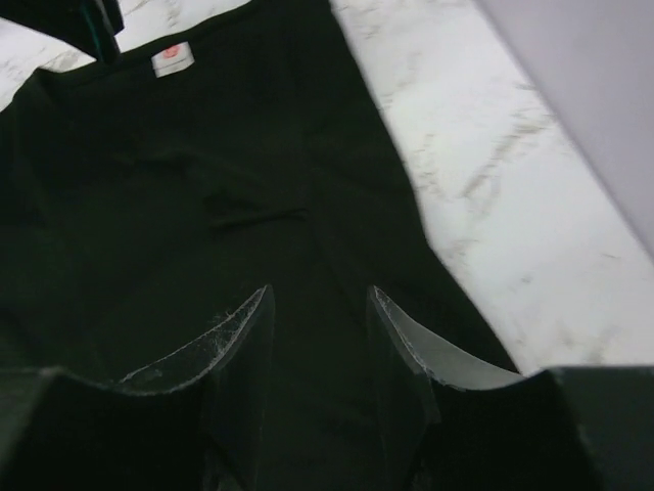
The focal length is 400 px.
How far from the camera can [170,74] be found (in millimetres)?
329

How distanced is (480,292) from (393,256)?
0.07 m

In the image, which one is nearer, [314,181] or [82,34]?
[82,34]

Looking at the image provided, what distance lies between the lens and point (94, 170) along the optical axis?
0.31 meters

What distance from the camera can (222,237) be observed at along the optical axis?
0.29 metres

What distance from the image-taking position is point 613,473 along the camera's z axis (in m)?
0.03

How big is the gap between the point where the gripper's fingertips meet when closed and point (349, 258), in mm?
141

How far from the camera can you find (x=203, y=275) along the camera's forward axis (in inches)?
11.21

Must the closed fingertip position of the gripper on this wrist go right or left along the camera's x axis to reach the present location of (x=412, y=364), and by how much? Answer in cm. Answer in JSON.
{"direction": "right", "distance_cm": 2.0}

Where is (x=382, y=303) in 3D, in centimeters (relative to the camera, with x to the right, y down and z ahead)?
(1.8, 1.8, 12.8)

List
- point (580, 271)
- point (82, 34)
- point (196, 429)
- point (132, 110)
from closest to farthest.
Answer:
point (196, 429) < point (82, 34) < point (580, 271) < point (132, 110)

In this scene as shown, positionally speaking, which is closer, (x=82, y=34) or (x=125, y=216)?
(x=82, y=34)

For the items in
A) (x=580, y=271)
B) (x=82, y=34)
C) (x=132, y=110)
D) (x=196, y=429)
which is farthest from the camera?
(x=132, y=110)

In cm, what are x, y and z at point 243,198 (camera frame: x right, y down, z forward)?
(-6.0, -3.5, 29.7)

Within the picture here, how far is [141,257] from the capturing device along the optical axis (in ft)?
0.95

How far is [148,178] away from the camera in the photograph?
30.4 centimetres

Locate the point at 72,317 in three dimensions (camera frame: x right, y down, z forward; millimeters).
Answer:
(-177, 50, 277)

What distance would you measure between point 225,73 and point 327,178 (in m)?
0.13

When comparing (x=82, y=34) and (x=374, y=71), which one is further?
(x=374, y=71)

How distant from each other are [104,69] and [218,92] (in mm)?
99

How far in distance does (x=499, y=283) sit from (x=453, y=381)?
0.24 meters

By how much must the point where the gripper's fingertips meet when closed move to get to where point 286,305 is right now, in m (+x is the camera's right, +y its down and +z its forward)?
(-0.025, 0.020, 0.131)

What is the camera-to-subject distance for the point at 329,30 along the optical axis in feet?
1.10

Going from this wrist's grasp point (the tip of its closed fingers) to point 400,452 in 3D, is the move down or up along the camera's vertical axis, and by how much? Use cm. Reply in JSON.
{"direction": "down", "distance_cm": 2.8}

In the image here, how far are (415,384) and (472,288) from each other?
0.23 m

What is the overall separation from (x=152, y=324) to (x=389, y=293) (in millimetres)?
167

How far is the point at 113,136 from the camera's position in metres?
0.31
